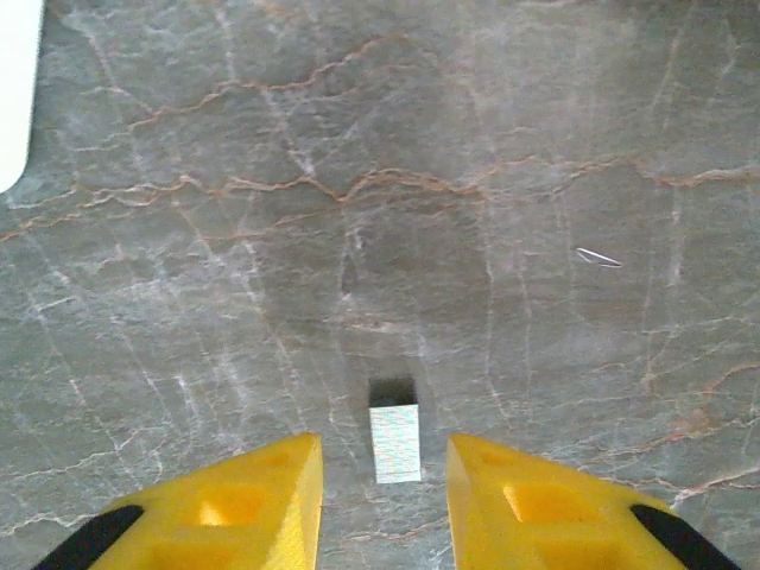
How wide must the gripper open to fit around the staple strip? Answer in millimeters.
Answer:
12 millimeters
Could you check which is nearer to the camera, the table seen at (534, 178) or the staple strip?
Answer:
the table
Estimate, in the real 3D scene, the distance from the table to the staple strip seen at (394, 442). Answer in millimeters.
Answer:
75 millimeters
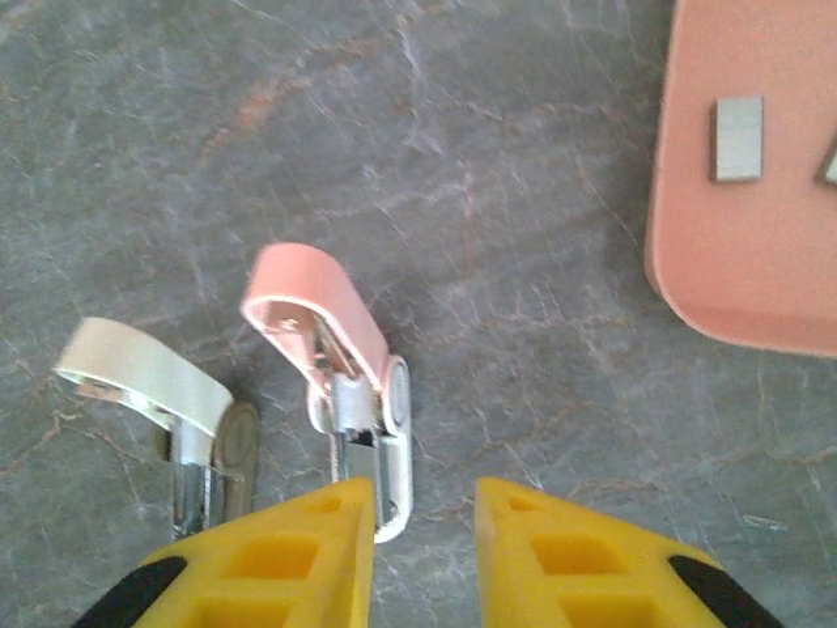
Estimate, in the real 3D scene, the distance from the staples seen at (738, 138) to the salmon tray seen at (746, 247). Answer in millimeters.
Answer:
33 millimeters
